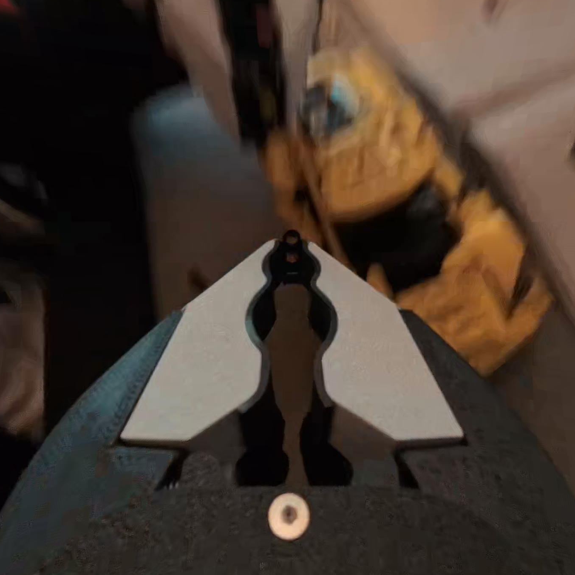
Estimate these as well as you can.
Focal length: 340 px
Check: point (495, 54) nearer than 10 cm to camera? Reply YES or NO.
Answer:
NO.
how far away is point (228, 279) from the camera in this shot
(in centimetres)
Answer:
Depth: 10.9 cm.
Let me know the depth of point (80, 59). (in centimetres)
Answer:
It's about 25.5 cm away.
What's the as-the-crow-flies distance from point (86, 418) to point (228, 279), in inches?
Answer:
The distance is about 2.1 in.
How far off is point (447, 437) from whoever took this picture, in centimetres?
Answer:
6.4 cm from the camera.
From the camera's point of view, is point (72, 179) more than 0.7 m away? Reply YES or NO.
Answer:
NO.
